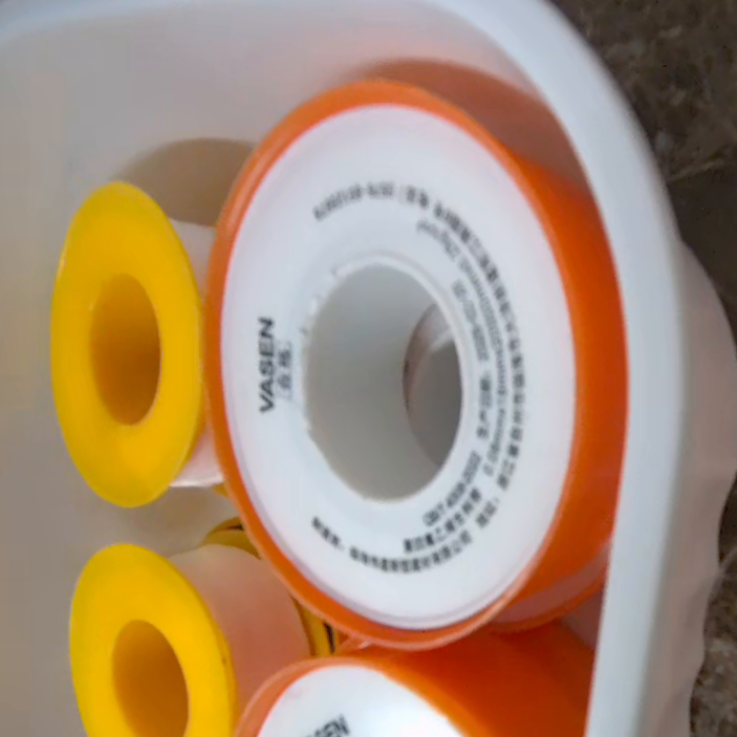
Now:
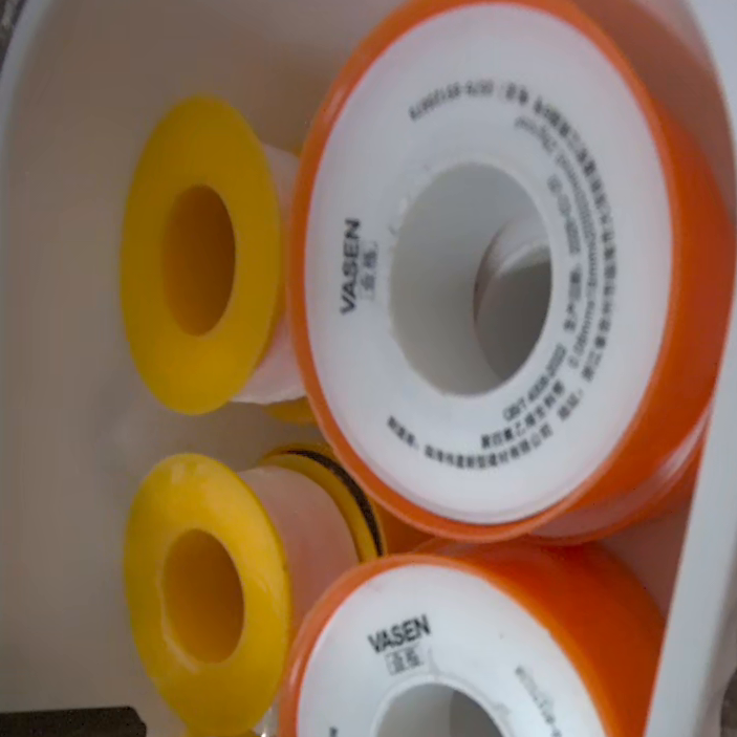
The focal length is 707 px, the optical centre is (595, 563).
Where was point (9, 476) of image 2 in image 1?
moved
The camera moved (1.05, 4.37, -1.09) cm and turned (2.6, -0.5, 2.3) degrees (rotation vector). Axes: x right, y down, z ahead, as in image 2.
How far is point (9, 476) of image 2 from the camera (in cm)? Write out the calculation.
In image 1: it moved, so can't triangulate
Depth by eye: about 15.3 cm
